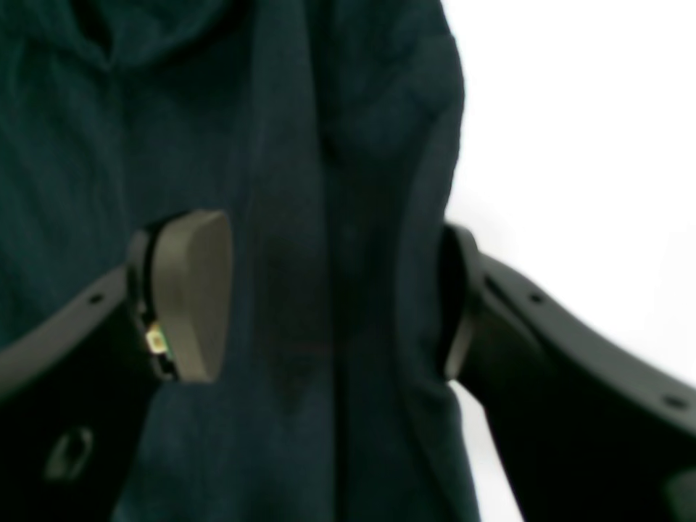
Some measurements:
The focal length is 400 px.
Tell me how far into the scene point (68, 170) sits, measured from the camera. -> 146 mm
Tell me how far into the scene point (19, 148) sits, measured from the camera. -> 147 mm
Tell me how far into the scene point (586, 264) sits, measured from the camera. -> 183 mm
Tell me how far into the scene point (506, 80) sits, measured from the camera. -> 186 mm
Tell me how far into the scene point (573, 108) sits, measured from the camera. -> 182 mm
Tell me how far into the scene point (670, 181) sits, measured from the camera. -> 177 mm
